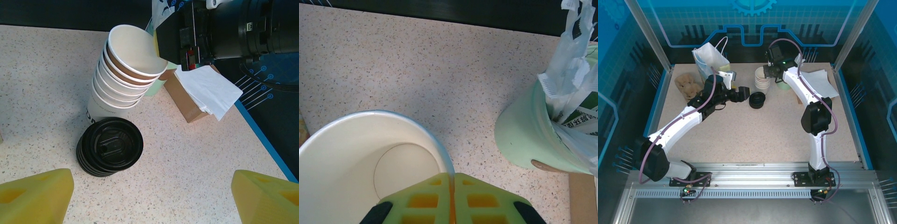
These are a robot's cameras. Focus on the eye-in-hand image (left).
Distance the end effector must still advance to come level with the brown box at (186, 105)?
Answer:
37.5 centimeters
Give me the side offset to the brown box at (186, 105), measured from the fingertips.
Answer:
Right by 9.2 centimeters
